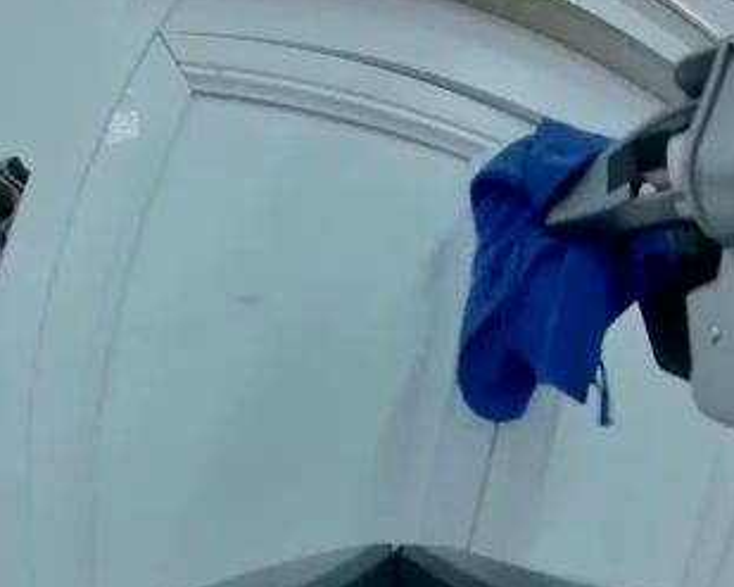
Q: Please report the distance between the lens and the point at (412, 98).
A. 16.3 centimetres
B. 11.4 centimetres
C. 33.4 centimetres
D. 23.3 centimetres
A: D
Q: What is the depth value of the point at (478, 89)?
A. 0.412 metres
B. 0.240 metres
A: B
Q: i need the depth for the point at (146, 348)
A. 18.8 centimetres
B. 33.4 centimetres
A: A
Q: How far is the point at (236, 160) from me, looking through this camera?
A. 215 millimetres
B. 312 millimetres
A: A
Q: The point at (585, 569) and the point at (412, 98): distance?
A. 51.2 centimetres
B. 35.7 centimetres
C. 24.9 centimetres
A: B
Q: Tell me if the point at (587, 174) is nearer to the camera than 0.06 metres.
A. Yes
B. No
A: B
